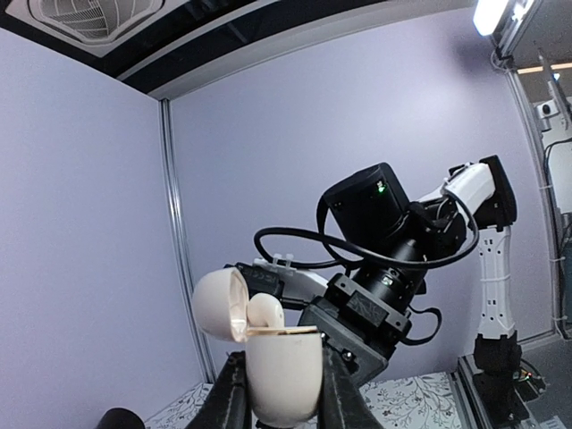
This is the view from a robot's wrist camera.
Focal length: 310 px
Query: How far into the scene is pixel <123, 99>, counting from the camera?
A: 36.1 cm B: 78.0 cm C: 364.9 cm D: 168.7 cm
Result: B: 78.0 cm
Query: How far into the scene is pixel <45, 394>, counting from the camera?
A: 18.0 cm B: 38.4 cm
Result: B: 38.4 cm
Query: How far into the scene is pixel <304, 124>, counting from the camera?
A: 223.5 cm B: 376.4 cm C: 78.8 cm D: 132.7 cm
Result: C: 78.8 cm
